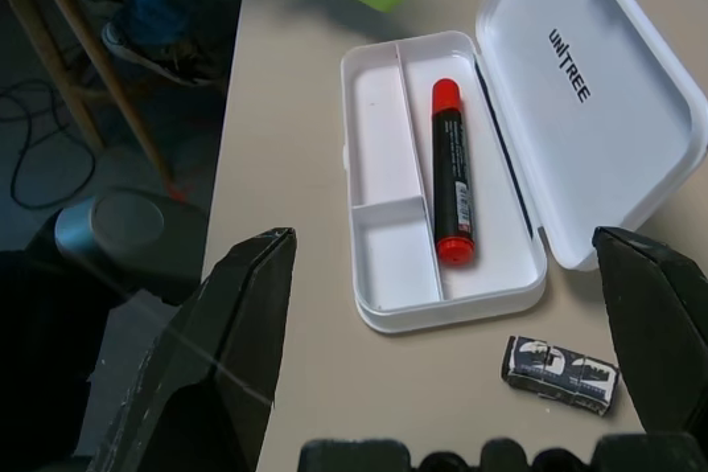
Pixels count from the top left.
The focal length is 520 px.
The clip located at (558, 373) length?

39 millimetres

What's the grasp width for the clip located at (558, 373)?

19 millimetres

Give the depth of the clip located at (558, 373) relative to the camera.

186 millimetres

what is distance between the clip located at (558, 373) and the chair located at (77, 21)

1216 millimetres

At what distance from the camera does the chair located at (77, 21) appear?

1052 millimetres

